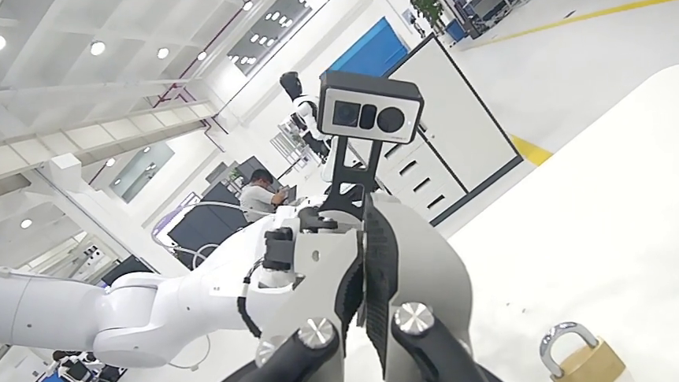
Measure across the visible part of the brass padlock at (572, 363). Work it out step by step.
Physical size ≈ 4.2 cm
Edge pixels: (553, 381), (599, 339)
Apparent size = √((599 - 553)² + (381 - 339)²) = 62 px
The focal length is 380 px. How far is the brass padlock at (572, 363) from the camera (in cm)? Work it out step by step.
Depth = focal length · physical size / apparent size = 380 · 4.2 / 62 = 25.7 cm
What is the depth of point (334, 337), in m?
0.095
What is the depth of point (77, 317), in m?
0.460
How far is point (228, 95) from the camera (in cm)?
661.5
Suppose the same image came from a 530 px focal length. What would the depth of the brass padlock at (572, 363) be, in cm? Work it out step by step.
Depth = focal length · physical size / apparent size = 530 · 4.2 / 62 = 35.9 cm
